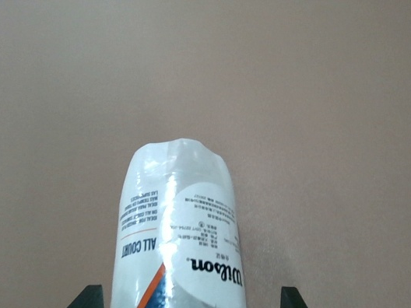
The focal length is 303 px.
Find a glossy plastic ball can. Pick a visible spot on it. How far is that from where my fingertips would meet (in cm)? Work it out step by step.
Where the fingertips would meet: pixel (191, 303), depth ~ 16.4 cm
Glossy plastic ball can: pixel (181, 265), depth ~ 13.6 cm
Forward = object depth - fingertip depth = 13.6 - 16.4 = -2.8 cm
Right of the fingertips ~ -0.3 cm
Down from the fingertips ~ -2.8 cm
Distance = sqrt(forward**2 + right**2 + down**2) = sqrt((-2.8)**2 + (-0.3)**2 + (-2.8)**2) = 4.0 cm
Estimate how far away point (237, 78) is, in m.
0.297
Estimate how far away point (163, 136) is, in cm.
27.5
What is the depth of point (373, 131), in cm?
24.2
